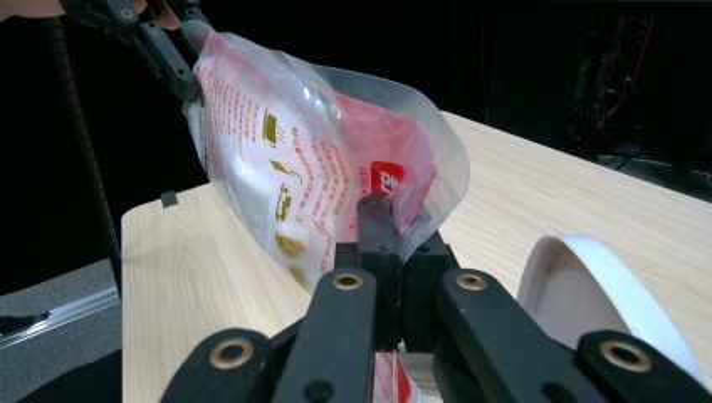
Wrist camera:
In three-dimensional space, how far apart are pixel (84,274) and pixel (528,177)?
Around 60.8 inches.
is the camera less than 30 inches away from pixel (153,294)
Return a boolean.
true
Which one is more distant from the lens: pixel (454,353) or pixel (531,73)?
Pixel (531,73), by depth.
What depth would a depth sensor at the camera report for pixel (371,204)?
4.3 inches.
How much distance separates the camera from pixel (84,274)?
53.3 inches.
